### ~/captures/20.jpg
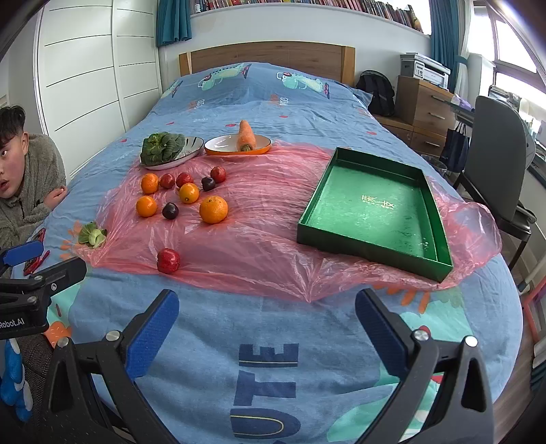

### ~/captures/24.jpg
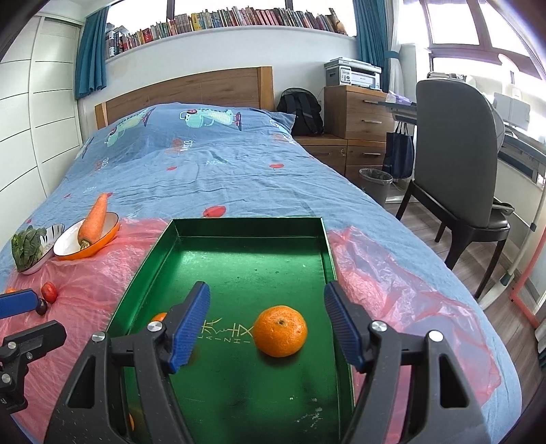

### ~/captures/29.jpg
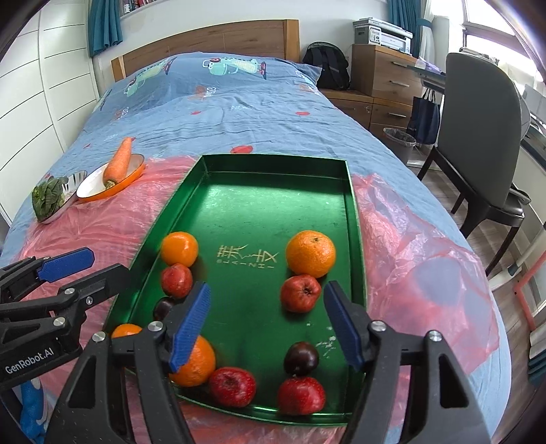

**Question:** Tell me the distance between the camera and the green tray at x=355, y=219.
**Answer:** Maybe 0.204 metres.

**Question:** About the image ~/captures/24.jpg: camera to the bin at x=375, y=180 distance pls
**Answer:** 1.142 metres from the camera.

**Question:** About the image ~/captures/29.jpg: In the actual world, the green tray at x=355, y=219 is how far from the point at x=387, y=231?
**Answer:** 0.037 metres

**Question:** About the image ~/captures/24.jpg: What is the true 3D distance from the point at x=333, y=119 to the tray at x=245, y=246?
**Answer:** Roughly 1.576 metres.

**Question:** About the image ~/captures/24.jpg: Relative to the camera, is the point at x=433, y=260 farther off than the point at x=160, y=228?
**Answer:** No.

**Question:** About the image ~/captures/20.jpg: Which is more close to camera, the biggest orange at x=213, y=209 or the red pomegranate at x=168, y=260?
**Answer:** That would be the red pomegranate.

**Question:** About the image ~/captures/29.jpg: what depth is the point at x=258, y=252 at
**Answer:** 0.216 metres from the camera.

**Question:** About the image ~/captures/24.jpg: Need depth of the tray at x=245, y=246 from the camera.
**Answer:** That's 0.285 metres.

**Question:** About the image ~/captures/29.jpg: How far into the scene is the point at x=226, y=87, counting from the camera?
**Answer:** Around 0.901 metres.

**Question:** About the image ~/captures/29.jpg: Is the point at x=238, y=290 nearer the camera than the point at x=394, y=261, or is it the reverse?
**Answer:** The point at x=394, y=261 is closer to the camera.

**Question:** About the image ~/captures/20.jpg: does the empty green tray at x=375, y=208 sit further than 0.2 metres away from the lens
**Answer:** Yes.

